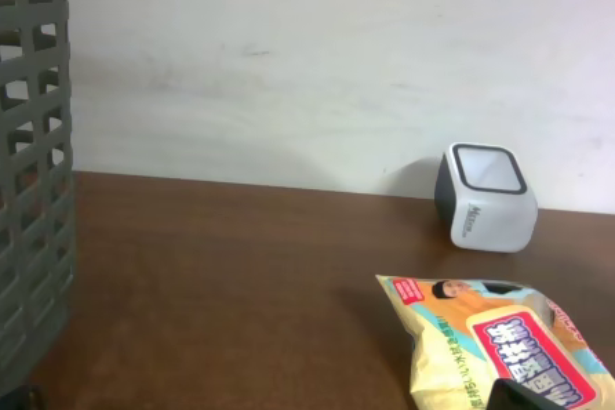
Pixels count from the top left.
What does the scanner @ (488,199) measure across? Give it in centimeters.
The scanner @ (488,199): about 11.7 centimeters.
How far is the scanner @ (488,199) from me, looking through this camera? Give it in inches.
19.2 inches from the camera.
